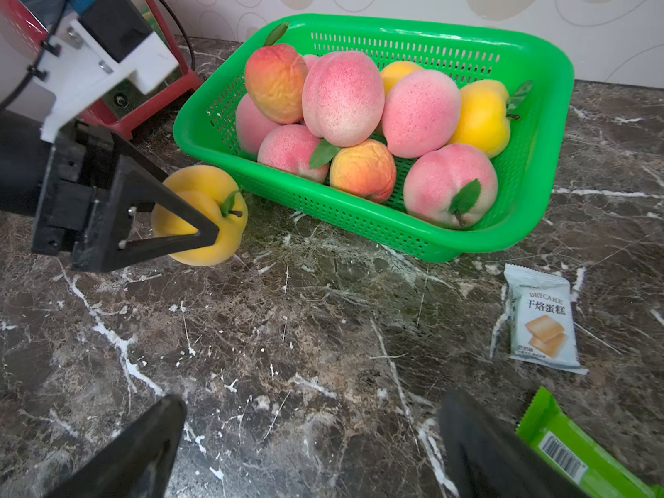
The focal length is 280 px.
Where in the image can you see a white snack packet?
(541, 319)

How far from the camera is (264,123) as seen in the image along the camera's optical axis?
34.1 centimetres

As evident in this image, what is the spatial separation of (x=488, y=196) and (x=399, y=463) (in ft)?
0.734

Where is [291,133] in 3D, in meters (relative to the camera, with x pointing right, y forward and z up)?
(-0.045, 0.304, 0.119)

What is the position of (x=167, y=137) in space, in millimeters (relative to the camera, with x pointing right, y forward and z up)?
(-279, 454, 176)

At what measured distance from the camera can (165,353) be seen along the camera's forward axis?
0.285 m

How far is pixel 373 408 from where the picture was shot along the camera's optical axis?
24.7cm

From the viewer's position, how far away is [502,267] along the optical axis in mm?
295

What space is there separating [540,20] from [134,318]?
2.131 feet

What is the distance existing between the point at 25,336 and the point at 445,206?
0.490 meters

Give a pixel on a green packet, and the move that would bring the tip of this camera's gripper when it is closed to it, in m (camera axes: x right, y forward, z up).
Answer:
(573, 453), offset (0.174, 0.113, -0.084)

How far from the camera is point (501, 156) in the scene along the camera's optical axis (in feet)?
1.054

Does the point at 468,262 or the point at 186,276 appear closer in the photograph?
the point at 468,262

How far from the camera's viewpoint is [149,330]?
0.298 meters

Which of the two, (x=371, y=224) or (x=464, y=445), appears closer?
(x=464, y=445)

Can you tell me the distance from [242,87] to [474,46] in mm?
288

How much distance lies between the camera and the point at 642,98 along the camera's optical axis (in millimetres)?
380

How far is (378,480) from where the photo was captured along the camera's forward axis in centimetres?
22.4

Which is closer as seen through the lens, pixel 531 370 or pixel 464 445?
pixel 464 445
